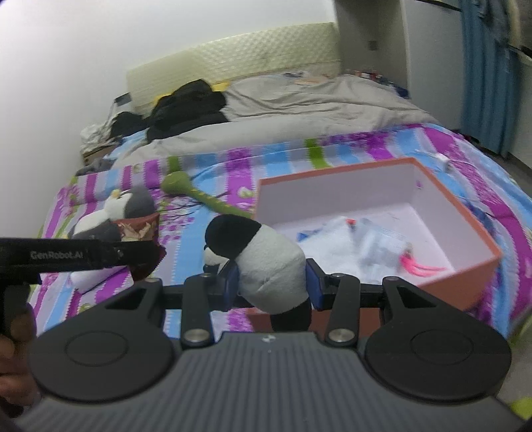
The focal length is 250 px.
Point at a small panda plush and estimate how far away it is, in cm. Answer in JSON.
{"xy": [263, 259], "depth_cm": 13.7}
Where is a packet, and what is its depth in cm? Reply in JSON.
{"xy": [141, 229], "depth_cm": 19.4}
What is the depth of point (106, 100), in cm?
181.5
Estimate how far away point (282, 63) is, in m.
1.780
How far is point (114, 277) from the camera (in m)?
0.503
